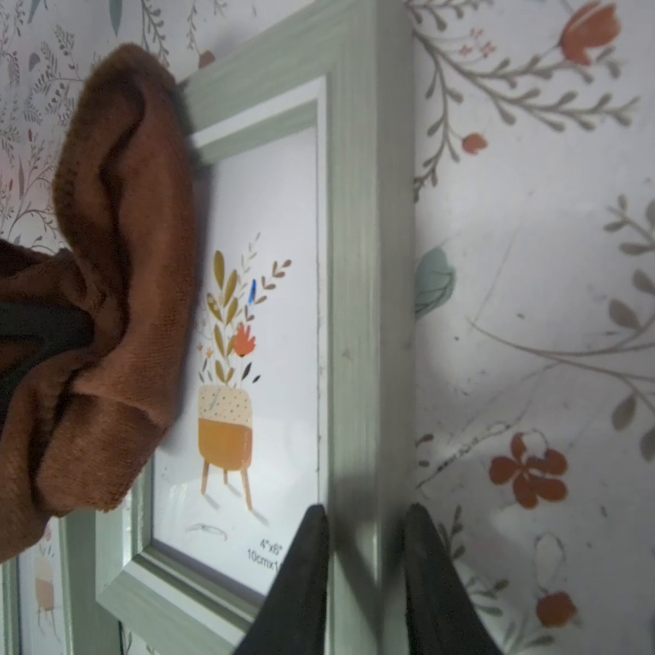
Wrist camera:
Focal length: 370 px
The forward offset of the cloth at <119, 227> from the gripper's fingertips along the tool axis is 0.072 meters.
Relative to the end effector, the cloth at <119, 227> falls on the left.
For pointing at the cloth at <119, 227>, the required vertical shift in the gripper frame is up.
